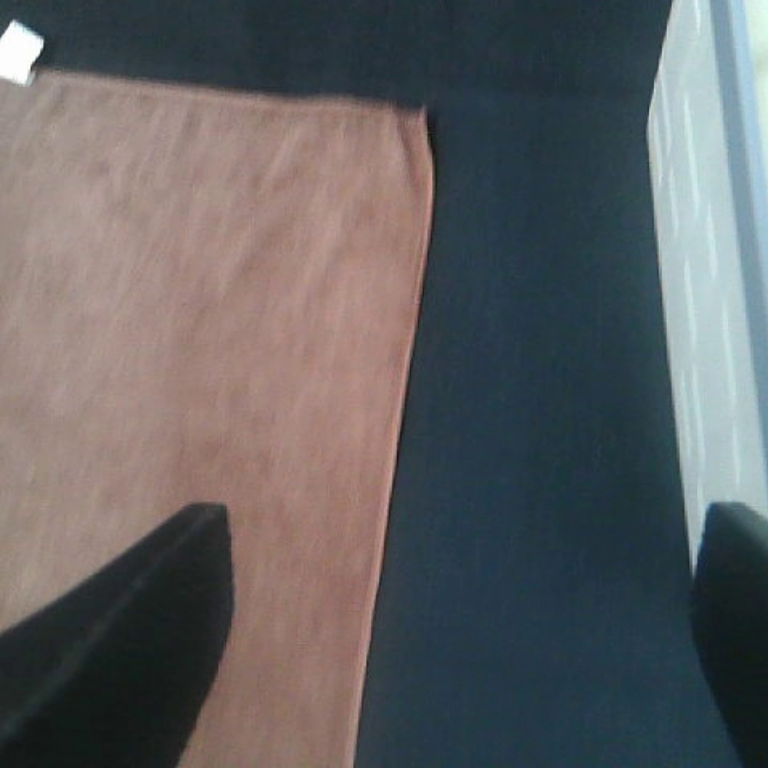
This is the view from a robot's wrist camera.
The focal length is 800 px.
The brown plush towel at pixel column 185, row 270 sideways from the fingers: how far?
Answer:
left: 0.122 m
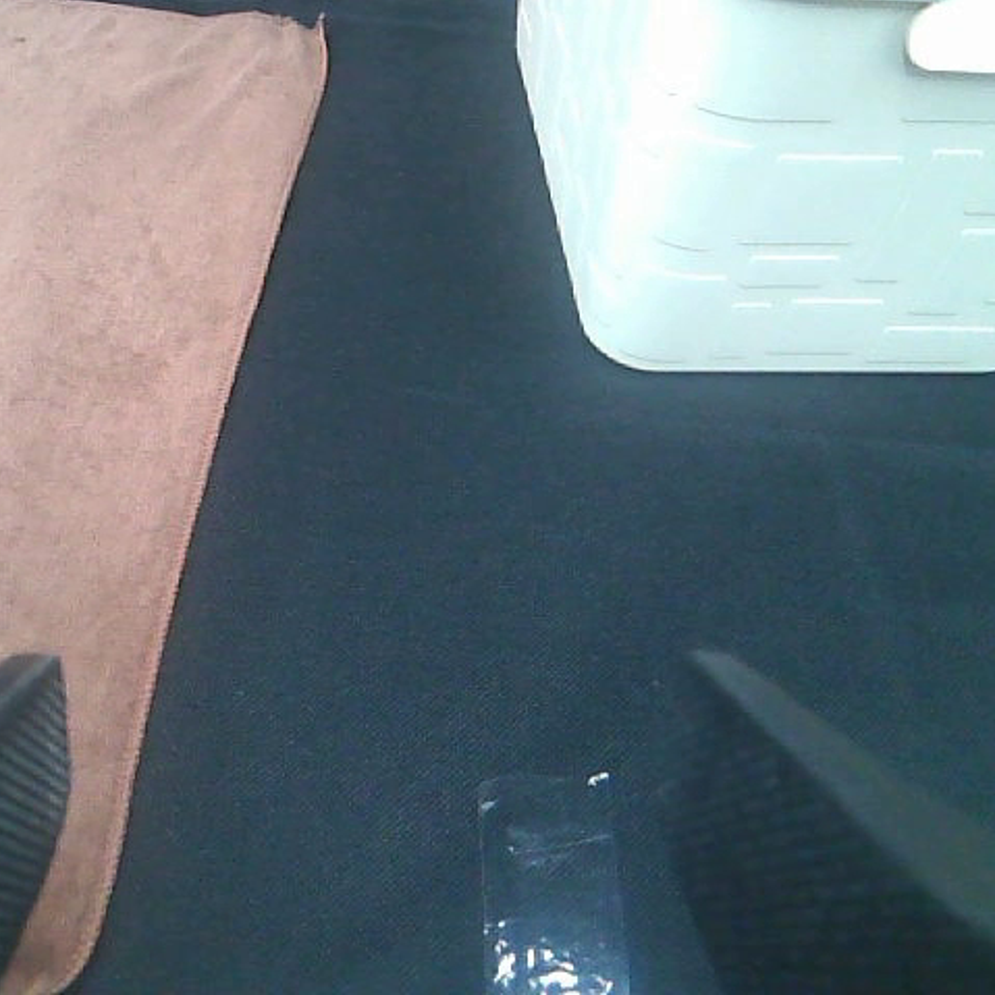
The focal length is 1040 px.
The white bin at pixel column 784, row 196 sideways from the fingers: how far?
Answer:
right: 0.168 m
